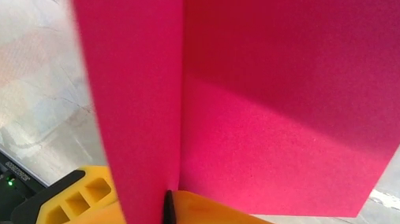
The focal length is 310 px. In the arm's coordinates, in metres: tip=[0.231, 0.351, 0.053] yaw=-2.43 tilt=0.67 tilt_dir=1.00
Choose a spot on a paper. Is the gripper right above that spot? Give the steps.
Paper: pixel (266, 56)
Spot straight below the gripper: (223, 136)
Error right in the picture ≈ 0.009 m
Error up in the picture ≈ 0.037 m
Picture right, in the arm's axes = (cos(yaw), sin(yaw)) = (cos(-2.43), sin(-2.43)) = (-0.757, -0.653)
Picture up, in the arm's axes = (-sin(yaw), cos(yaw)) = (0.653, -0.757)
Move = error right × picture right + error up × picture up = 0.009 × (-0.757, -0.653) + 0.037 × (0.653, -0.757) = (0.017, -0.034) m
Target = tip + move = (0.231, 0.351) + (0.017, -0.034) = (0.248, 0.317) m
Distance to move = √(0.017² + (-0.034)²) = 0.038 m
Lined up (within 0.02 m)? 0.038 ≥ 0.02, so no
